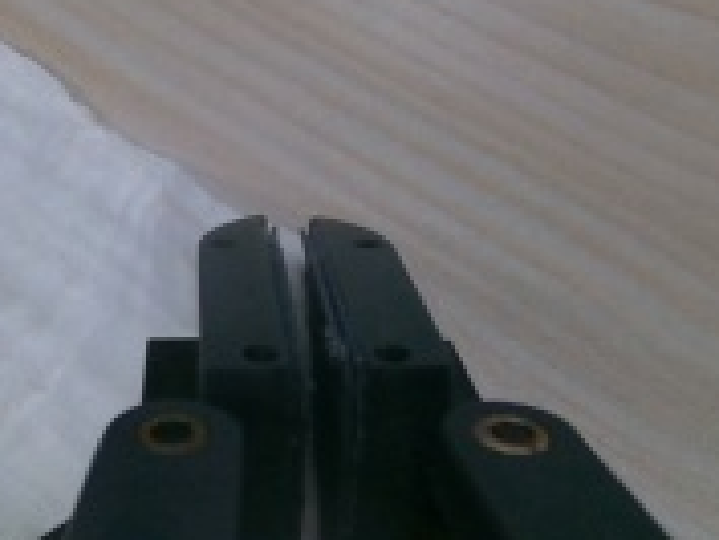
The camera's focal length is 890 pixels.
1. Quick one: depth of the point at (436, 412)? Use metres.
Around 0.076 metres.
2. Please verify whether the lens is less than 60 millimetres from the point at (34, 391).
No.
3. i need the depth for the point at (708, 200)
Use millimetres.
Roughly 136 millimetres.
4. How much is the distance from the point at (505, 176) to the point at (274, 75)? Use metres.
My estimate is 0.044 metres.
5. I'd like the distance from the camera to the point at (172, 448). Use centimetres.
Maybe 6.6 centimetres.
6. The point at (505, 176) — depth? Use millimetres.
140 millimetres.
